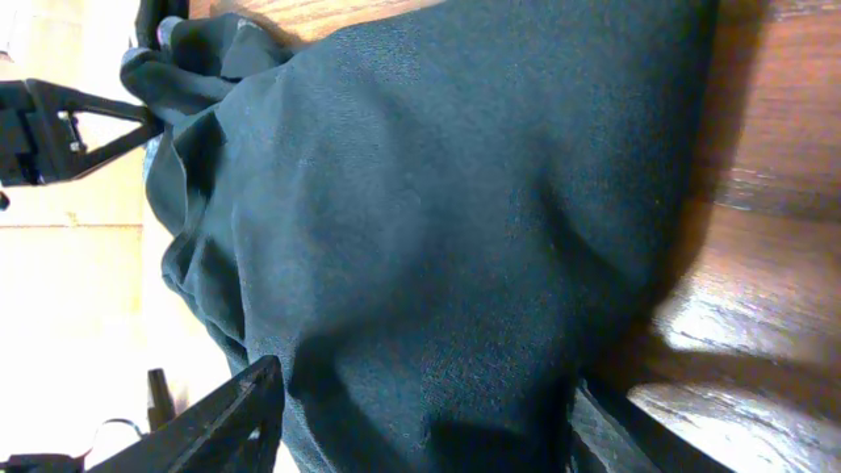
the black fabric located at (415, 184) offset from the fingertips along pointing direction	2.7 cm
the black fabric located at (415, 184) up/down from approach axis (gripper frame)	up by 3.9 cm
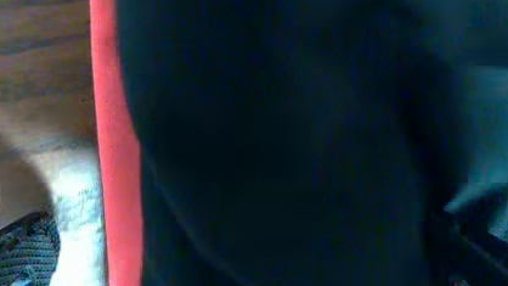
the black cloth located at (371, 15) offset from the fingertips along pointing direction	2.5 cm
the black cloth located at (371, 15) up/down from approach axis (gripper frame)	up by 4.6 cm
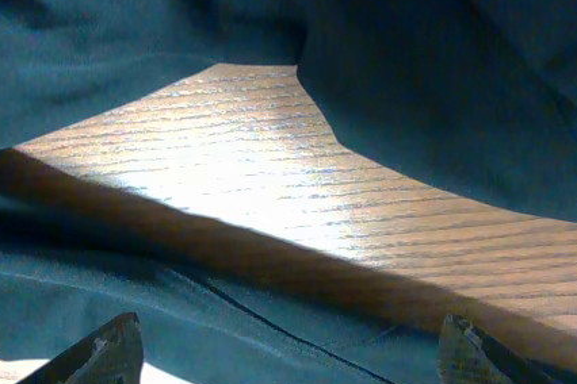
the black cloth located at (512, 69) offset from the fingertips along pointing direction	8.3 cm
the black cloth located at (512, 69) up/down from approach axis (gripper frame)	up by 4.6 cm
